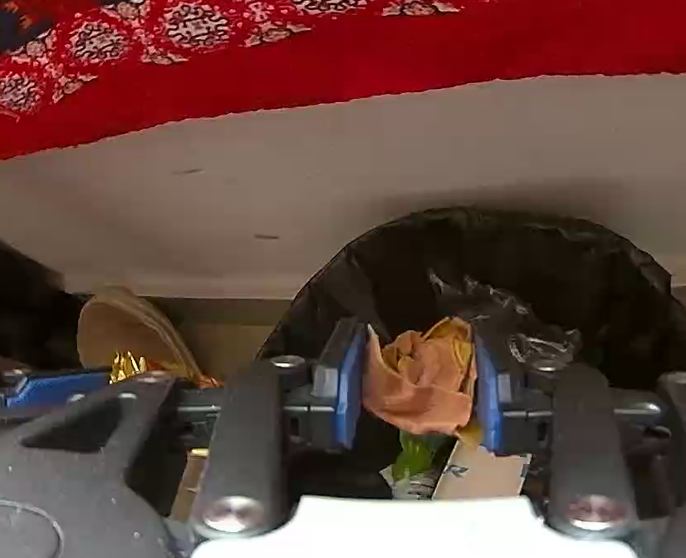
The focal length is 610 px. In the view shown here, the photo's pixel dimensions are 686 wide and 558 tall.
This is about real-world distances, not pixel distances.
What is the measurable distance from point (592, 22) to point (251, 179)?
280 mm

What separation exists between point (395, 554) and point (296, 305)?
0.363m

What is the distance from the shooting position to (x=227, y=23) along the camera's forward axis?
0.208 meters

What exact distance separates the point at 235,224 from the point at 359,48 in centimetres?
29.7

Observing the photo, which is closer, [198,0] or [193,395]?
[193,395]

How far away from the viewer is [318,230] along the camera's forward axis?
48.0 centimetres

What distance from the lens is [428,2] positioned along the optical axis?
18.6 cm

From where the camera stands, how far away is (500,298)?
459 millimetres

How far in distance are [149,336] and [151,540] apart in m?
0.649

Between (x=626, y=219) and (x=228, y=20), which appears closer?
(x=228, y=20)

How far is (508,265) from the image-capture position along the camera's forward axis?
0.425 m

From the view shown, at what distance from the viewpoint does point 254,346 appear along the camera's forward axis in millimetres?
688

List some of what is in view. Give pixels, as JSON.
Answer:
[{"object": "crumpled brown paper wad", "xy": [424, 380]}]

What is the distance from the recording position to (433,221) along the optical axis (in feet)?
1.302

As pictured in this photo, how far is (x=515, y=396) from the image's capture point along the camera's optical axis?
0.095 meters

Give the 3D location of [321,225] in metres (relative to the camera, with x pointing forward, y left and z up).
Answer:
(0.469, 0.016, 0.040)

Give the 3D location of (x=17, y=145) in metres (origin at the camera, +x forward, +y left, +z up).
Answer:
(0.306, 0.183, 0.067)

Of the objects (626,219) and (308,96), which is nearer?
(308,96)
